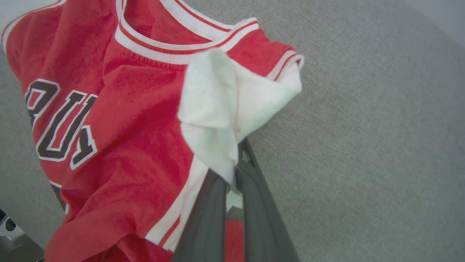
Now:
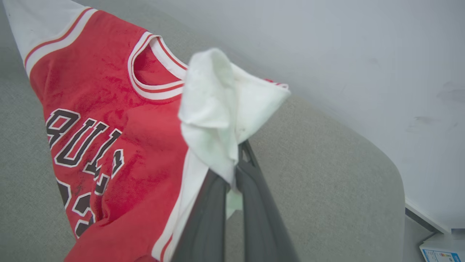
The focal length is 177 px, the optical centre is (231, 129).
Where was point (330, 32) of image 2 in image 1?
out of view
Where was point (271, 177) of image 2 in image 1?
[360, 109]
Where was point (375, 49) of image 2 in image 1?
out of view
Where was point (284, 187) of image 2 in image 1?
[379, 125]
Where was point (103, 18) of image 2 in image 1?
out of view
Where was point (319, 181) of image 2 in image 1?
[428, 120]
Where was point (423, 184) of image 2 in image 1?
out of view
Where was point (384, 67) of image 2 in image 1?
out of view
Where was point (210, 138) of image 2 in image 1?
moved
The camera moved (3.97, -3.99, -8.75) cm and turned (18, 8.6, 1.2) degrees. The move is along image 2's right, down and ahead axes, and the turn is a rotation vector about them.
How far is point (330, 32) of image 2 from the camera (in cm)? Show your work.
Same point in image 1: out of view, so can't triangulate
Estimated depth ≈ 41.6 cm
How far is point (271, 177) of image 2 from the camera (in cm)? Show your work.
Same point in image 1: (360, 109)
Lens distortion: small
With the camera's turn undone = (360, 109) rotated by (-18, -8.6, -1.2) degrees = (324, 162)
Disparity in x = 324 - 271 = 53 px
Pixels from centre = 324 - 231 = 93 px
Depth = (focal length × move right - pixels from centre × move ahead) / disparity = (177 × 3.97 - 93 × (-8.75)) / 53 = (702.69 - (-813.75)) / 53 = 1516.44 / 53 = 28.6 cm
